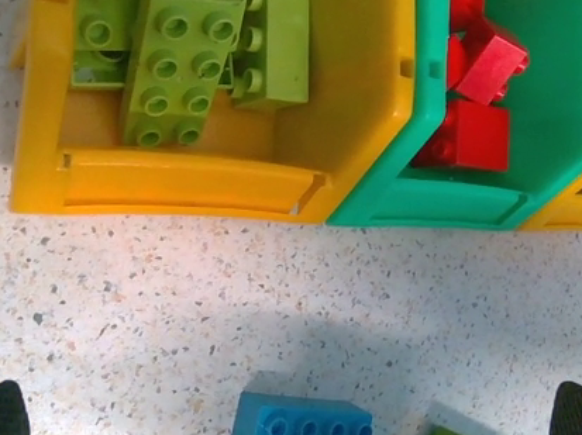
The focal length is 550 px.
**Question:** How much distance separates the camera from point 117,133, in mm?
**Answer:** Looks like 210 millimetres.

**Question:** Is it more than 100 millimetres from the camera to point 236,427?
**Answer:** Yep.

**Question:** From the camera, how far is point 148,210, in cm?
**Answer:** It's 19.0 centimetres away.

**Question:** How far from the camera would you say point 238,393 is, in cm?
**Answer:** The depth is 24.6 centimetres.

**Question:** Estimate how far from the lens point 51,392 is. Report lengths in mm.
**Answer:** Looks like 204 millimetres.

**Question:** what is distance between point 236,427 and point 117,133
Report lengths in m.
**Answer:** It comes to 0.137 metres.

